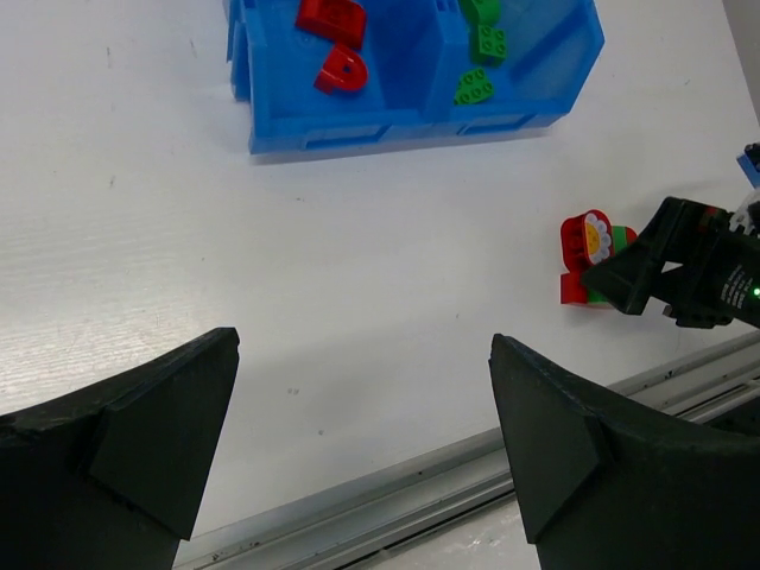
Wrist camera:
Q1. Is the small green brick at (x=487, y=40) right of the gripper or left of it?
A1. right

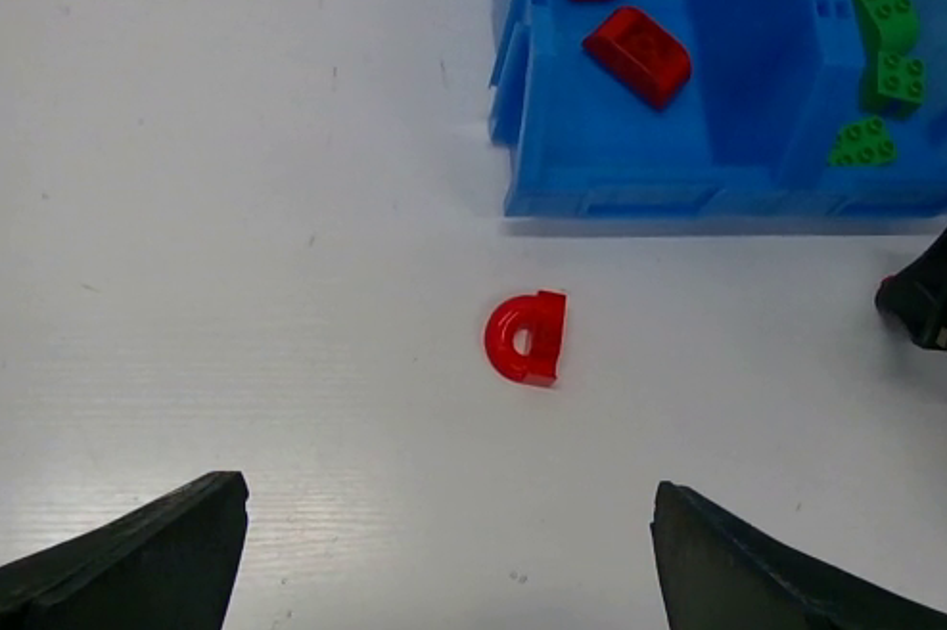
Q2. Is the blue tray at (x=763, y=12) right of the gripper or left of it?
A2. right

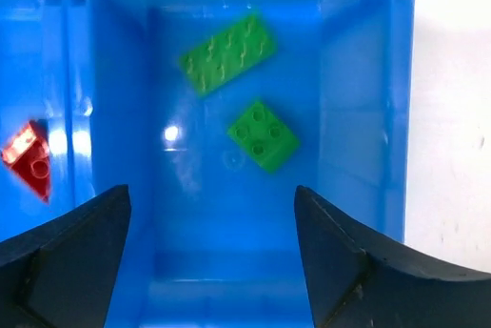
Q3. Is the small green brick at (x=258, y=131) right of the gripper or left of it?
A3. right

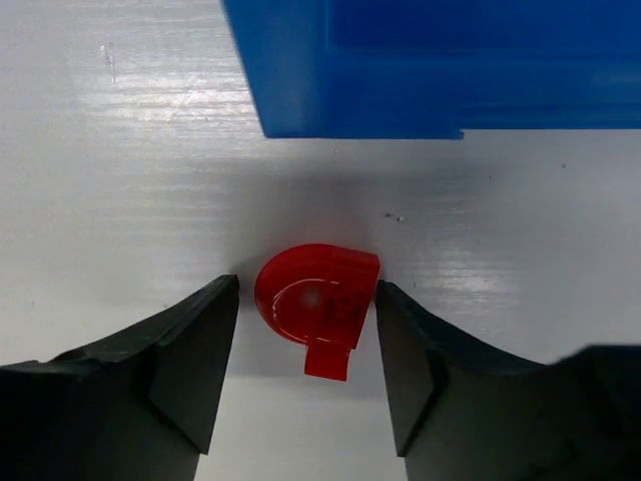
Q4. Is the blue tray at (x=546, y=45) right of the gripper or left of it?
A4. right

